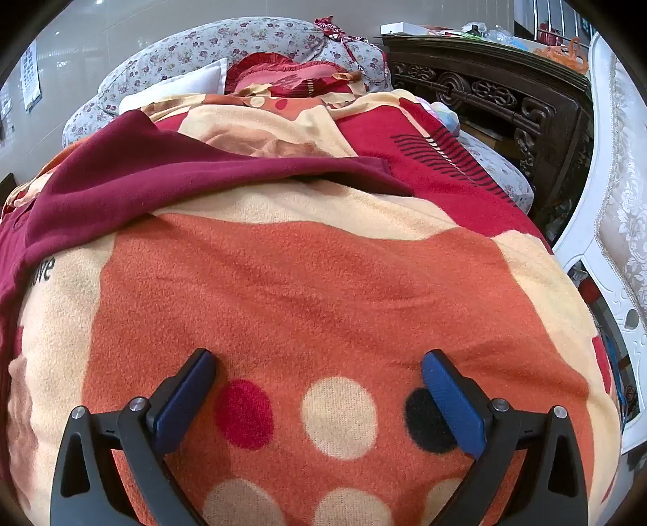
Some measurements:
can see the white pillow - yes
